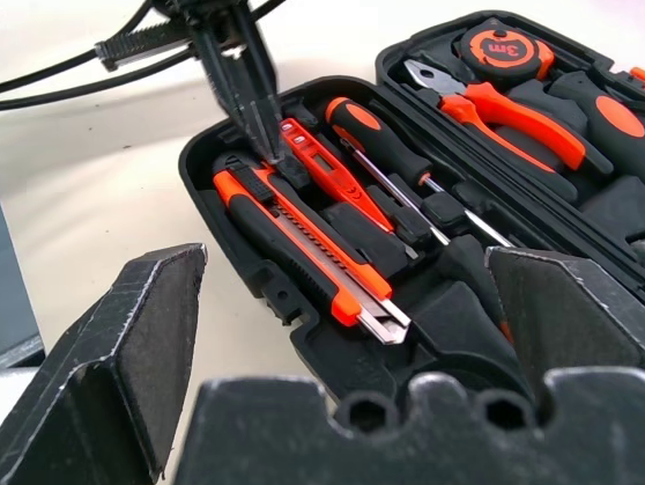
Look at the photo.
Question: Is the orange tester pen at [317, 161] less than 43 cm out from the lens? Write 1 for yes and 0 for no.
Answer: 1

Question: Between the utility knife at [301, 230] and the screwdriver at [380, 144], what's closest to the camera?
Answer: the utility knife

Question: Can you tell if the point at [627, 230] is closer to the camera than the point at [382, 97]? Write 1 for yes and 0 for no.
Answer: 1

